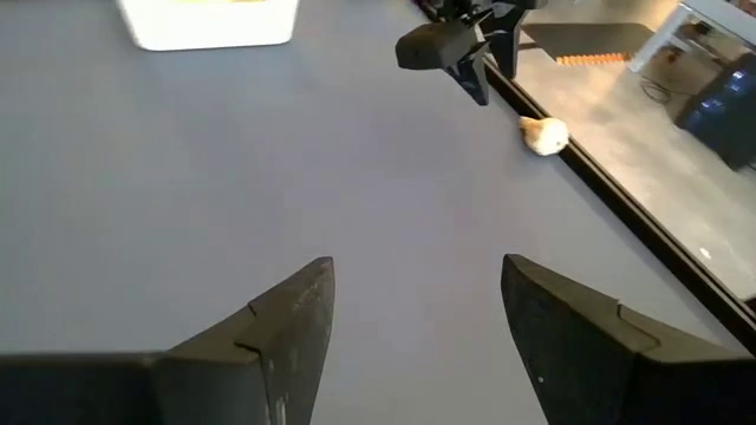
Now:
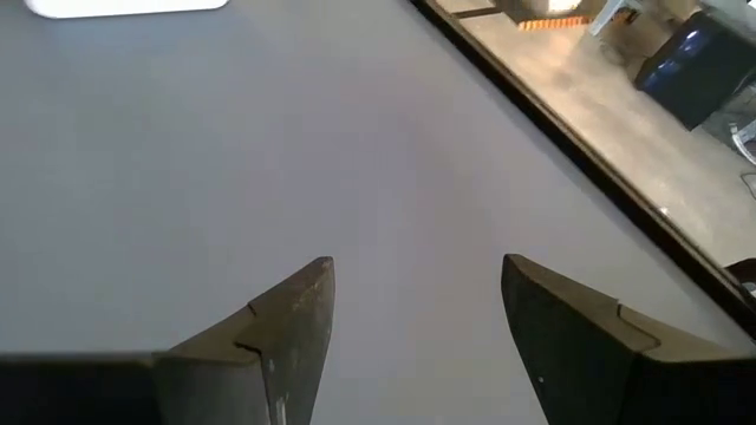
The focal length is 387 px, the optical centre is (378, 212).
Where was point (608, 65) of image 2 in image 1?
[649, 102]
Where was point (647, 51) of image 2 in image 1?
[691, 89]
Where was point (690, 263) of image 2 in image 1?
[709, 296]
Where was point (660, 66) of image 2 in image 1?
[705, 105]
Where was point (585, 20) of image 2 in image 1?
[625, 57]
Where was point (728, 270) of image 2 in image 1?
[750, 306]
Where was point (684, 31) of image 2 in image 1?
[731, 71]
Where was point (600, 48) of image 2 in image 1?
[641, 85]
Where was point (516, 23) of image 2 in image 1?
[554, 57]
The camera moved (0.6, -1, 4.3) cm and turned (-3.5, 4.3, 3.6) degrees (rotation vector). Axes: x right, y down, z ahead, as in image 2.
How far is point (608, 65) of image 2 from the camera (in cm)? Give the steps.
In image 1: (649, 102)
Lens distortion: small
Corrected for the turn = (649, 102) rotated by (3.5, -4.3, -3.6) degrees = (605, 66)
Disparity in x = 605 - 608 = -3 px, too small to triangulate
Estimated depth: about 255.6 cm
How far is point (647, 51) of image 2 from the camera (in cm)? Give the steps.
In image 1: (691, 89)
Lens distortion: small
Corrected for the turn = (691, 89) rotated by (3.5, -4.3, -3.6) degrees = (643, 52)
Disparity in x = 643 - 647 = -4 px, too small to triangulate
Estimated depth: about 276.2 cm
